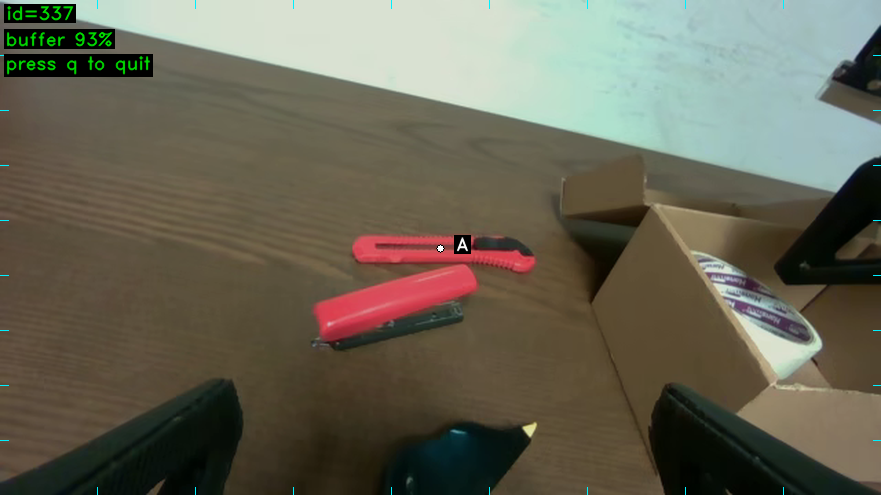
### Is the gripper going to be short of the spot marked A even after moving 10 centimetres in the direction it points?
Yes.

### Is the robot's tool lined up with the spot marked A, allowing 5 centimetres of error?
No.

